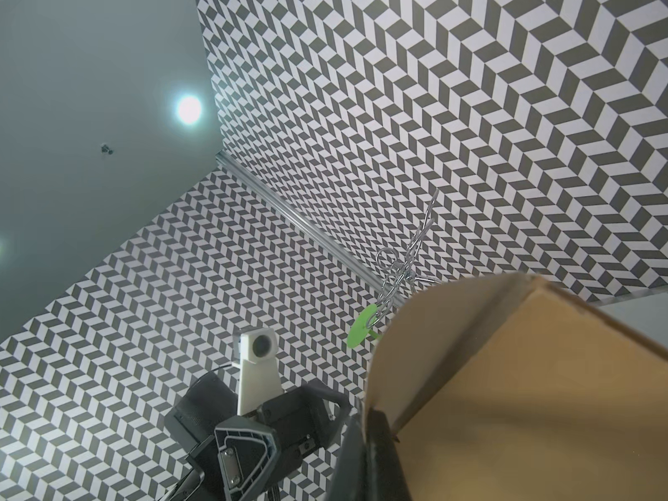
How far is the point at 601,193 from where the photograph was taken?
374 millimetres

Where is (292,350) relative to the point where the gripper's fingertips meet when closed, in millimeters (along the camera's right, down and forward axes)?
(-126, 219, 715)

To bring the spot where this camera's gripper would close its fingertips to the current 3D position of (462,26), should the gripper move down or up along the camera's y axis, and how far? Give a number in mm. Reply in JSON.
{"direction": "up", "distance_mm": 312}

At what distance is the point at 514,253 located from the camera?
54.2 centimetres

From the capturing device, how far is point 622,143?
0.326 m

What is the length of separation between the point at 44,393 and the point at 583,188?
3.689ft

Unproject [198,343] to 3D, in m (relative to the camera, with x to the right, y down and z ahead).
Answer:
(-0.366, 0.238, 0.767)

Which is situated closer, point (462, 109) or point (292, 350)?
point (462, 109)

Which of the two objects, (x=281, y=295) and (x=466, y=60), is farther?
(x=281, y=295)

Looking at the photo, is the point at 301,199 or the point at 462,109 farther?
the point at 301,199

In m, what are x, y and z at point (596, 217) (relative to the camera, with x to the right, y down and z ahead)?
(0.388, -0.045, 0.401)

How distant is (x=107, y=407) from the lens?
26.57 inches

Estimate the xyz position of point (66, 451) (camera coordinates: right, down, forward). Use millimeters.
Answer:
(-596, 417, 632)

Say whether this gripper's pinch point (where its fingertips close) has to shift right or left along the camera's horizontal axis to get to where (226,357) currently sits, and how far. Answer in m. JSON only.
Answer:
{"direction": "left", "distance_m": 0.302}

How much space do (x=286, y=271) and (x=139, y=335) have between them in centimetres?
41.5

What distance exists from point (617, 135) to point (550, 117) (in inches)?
2.90

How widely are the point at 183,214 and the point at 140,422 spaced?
53.0 centimetres

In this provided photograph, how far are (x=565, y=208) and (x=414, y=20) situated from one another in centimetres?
33.9

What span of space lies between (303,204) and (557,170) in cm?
65.4

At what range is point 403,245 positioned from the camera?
743 mm

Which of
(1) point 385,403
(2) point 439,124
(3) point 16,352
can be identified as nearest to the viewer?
(1) point 385,403

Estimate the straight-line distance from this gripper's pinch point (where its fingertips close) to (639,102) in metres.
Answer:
0.432

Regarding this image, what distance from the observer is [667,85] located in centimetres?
27.5

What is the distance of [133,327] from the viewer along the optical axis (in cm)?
74.7

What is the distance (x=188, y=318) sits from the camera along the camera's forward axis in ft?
2.572

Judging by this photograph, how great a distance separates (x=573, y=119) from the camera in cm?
34.1

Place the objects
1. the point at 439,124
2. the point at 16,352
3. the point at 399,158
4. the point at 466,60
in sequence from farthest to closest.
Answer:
the point at 16,352, the point at 399,158, the point at 439,124, the point at 466,60
